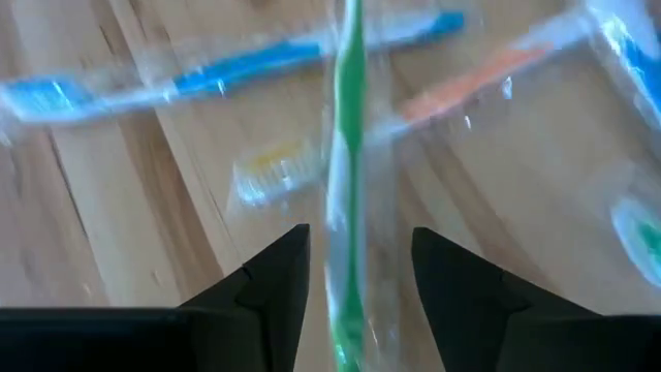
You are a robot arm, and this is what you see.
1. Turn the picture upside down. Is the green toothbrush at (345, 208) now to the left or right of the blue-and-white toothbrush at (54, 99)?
left
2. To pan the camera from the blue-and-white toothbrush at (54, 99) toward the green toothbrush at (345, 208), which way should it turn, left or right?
right
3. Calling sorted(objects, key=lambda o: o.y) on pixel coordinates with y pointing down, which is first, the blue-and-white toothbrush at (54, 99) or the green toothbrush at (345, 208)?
the blue-and-white toothbrush
